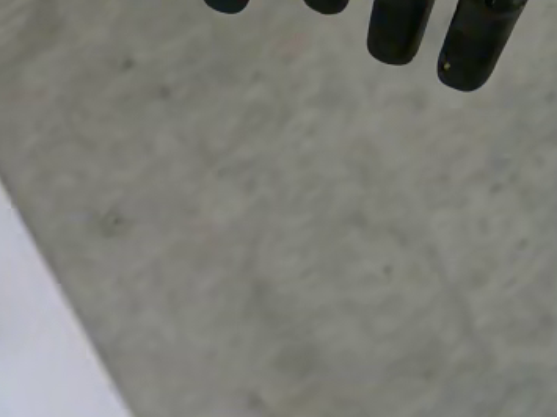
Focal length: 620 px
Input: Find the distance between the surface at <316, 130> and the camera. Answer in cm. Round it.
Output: The depth is 52 cm.
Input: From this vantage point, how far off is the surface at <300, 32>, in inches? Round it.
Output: About 20 in from the camera.
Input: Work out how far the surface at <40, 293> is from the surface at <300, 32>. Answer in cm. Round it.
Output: 31 cm
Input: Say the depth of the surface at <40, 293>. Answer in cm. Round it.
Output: Approximately 50 cm.
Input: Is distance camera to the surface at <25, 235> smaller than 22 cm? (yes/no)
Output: no
